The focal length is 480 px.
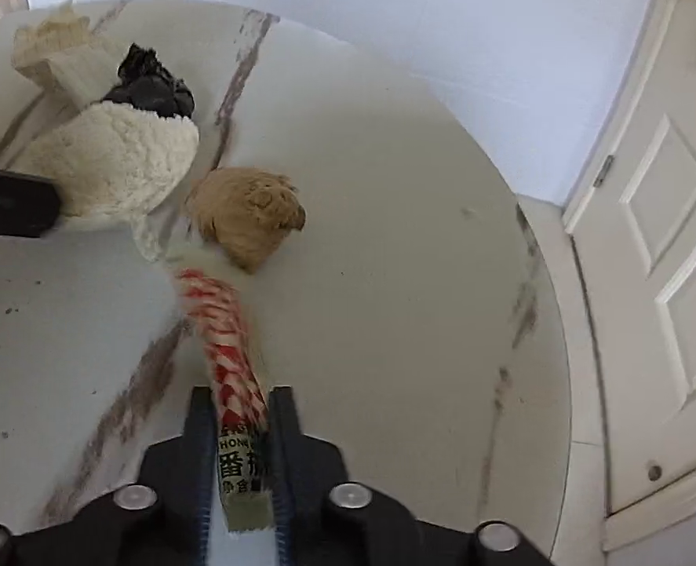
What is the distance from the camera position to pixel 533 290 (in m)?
0.179

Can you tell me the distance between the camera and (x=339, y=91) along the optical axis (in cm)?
25.1

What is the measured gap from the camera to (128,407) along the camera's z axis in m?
0.121

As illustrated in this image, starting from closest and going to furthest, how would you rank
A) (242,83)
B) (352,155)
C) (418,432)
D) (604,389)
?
(418,432) → (352,155) → (242,83) → (604,389)

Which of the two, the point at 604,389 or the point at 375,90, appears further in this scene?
the point at 604,389

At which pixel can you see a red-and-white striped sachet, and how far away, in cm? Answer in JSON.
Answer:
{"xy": [230, 357], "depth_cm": 11.9}

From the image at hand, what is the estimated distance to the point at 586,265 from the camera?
1238mm

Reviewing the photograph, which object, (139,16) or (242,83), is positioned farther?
(139,16)

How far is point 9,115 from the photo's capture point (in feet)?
0.674

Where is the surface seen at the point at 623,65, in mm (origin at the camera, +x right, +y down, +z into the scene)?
(781, -564, 1066)

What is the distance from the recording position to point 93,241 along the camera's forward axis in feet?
0.510

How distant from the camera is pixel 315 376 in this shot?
0.138 metres

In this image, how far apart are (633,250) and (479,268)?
1.060 m

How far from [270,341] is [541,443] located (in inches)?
3.59

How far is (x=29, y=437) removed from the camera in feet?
0.353

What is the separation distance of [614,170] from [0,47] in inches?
52.03

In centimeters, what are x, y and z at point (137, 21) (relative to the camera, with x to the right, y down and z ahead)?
(-14.7, -19.8, 30.0)

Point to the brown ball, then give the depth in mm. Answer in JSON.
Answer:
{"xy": [249, 213], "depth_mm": 153}

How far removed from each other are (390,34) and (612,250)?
778 mm
